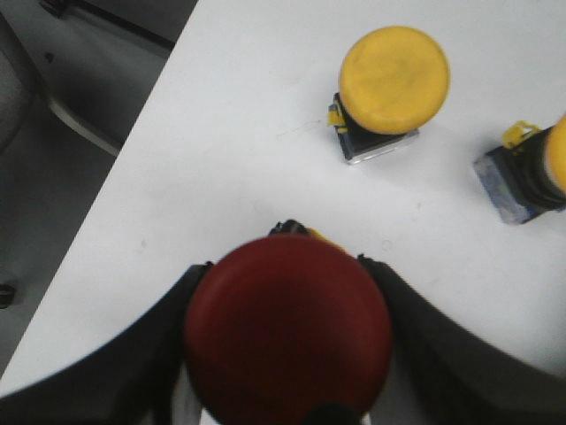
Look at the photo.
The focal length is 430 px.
Looking at the yellow button @ (395, 71), how wide is it, in millimeters?
37

How far is the yellow button @ (395, 71) from where the picture was taken, in millimeters?
154

